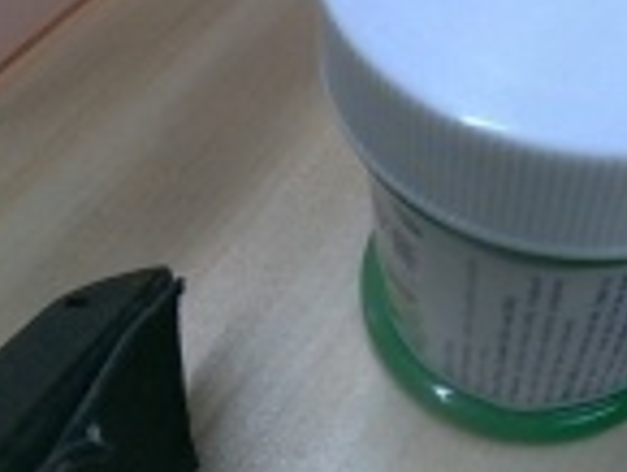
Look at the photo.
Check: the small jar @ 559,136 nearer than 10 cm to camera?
Yes
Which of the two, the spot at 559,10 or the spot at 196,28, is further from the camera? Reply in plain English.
It would be the spot at 196,28.
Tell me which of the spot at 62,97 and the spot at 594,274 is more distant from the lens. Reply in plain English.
That would be the spot at 62,97.
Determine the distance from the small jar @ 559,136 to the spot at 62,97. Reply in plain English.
Around 9.2 cm.
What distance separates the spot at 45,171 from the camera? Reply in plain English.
About 12.7 cm.
